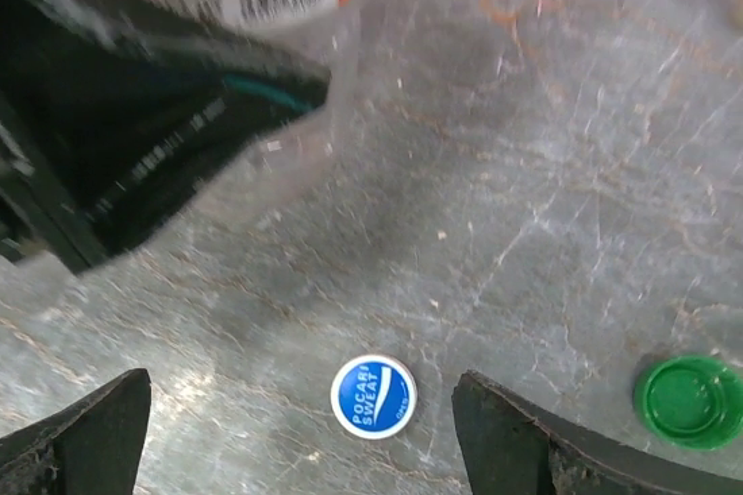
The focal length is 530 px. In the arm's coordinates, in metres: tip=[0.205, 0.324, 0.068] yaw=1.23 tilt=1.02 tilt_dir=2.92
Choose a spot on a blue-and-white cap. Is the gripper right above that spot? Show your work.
Blue-and-white cap: pixel (372, 387)
Spot straight below the gripper: (328, 385)
Error right in the picture ≈ 0.017 m
Error up in the picture ≈ -0.001 m
Picture right, in the arm's axes = (cos(yaw), sin(yaw)) = (cos(1.23), sin(1.23)) = (0.334, 0.942)
Picture up, in the arm's axes = (-sin(yaw), cos(yaw)) = (-0.942, 0.334)
Move = error right · picture right + error up · picture up = 0.017 · (0.334, 0.942) + (-0.001) · (-0.942, 0.334) = (0.007, 0.016) m
Goal = tip + move = (0.205, 0.324) + (0.007, 0.016) = (0.212, 0.340) m
Distance to move = √(0.007² + 0.016²) = 0.017 m
Lined up (within 0.02 m)? 0.017 < 0.02, so yes
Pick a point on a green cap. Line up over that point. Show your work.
Green cap: pixel (686, 394)
Spot straight below the gripper: (328, 385)
Error right in the picture ≈ 0.122 m
Error up in the picture ≈ -0.005 m
Picture right, in the arm's axes = (cos(yaw), sin(yaw)) = (cos(1.23), sin(1.23)) = (0.334, 0.942)
Picture up, in the arm's axes = (-sin(yaw), cos(yaw)) = (-0.942, 0.334)
Move = error right · picture right + error up · picture up = 0.122 · (0.334, 0.942) + (-0.005) · (-0.942, 0.334) = (0.045, 0.113) m
Goal = tip + move = (0.205, 0.324) + (0.045, 0.113) = (0.250, 0.437) m
Distance to move = √(0.045² + 0.113²) = 0.122 m
Already lined up (within 0.02 m)? 0.122 ≥ 0.02, so no
